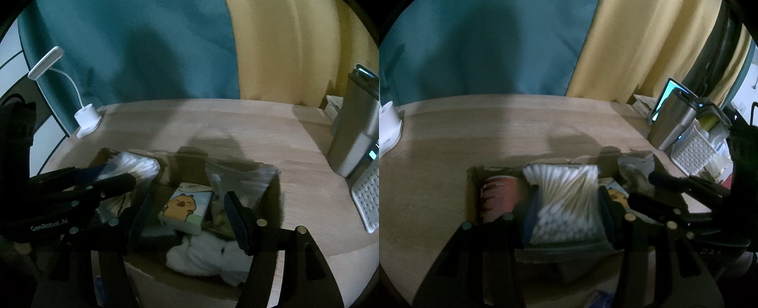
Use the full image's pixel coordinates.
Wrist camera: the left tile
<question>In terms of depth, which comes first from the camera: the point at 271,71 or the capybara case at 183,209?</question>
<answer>capybara case at 183,209</answer>
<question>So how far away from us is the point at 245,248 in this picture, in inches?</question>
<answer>2.5</answer>
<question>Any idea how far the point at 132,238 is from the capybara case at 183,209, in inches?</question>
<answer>3.4</answer>
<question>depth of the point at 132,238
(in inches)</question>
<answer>2.7</answer>
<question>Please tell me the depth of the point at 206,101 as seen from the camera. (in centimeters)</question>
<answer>38.2</answer>
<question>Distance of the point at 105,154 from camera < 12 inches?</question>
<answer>yes</answer>
